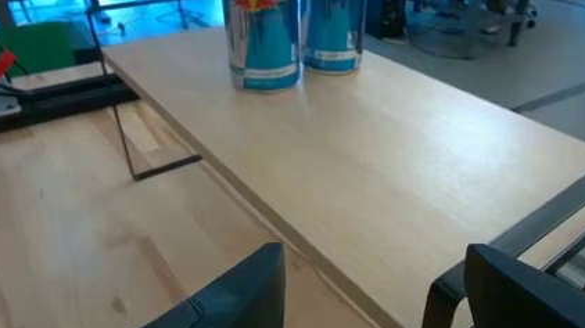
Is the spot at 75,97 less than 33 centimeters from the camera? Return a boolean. false
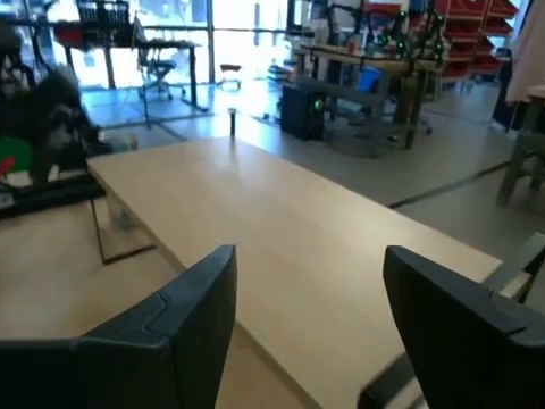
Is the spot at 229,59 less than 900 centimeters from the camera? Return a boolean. true
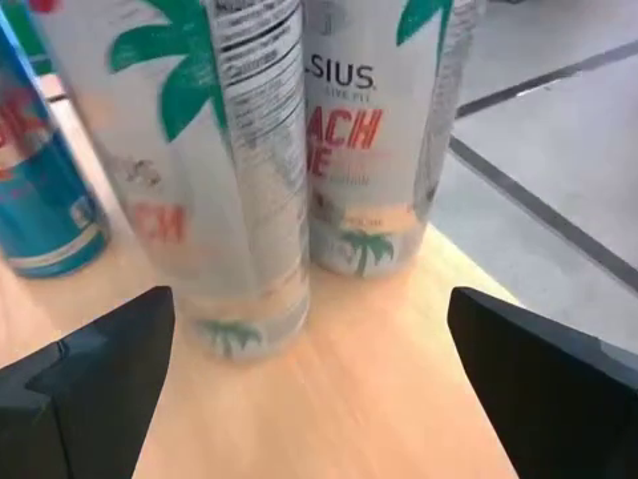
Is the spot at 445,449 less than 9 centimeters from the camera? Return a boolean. false
